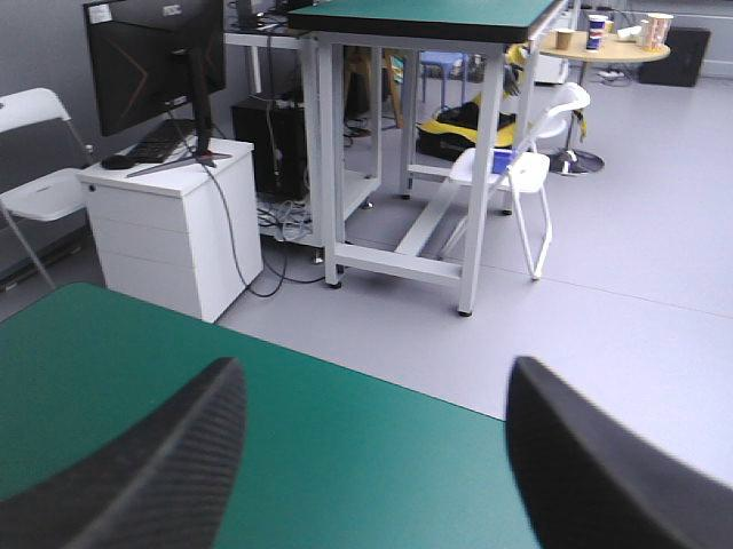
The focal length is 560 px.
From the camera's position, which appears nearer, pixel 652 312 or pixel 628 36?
pixel 652 312

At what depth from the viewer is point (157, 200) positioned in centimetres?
159.9

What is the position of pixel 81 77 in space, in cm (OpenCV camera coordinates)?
(-107.9, -65.1, 217.4)

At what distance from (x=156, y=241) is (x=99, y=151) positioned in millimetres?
804

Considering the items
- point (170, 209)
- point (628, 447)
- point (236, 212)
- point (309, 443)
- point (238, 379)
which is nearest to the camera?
point (628, 447)

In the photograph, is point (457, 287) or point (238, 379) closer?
point (238, 379)

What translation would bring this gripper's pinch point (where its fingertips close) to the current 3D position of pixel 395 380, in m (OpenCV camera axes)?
(0.085, 0.348, 1.501)

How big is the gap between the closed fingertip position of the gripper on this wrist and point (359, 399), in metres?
0.626

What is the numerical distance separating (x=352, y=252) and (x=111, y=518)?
1924 mm

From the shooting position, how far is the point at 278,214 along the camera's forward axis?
2188mm

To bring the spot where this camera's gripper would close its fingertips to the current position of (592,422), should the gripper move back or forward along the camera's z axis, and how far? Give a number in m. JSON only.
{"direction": "back", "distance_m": 0.031}

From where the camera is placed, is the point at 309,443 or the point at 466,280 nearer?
the point at 309,443

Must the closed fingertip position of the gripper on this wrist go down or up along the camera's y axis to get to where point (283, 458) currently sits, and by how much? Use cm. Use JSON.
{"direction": "down", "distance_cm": 20.8}

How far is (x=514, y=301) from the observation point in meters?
1.953

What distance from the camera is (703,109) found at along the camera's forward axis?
3953 mm

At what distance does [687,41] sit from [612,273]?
9.899 ft

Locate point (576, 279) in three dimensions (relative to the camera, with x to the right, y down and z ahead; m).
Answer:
(0.771, 0.116, 2.076)

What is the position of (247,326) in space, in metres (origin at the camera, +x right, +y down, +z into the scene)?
(-0.381, 0.256, 1.837)

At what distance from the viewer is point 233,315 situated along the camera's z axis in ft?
6.196

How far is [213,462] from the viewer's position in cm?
10.1

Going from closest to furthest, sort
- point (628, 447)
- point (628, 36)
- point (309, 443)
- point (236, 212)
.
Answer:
point (628, 447) < point (309, 443) < point (236, 212) < point (628, 36)

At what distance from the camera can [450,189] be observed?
2.590 metres

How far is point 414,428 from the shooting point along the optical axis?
689 mm

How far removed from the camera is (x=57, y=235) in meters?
2.181

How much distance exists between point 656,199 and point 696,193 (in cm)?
23.6

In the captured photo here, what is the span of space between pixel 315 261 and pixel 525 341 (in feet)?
2.708
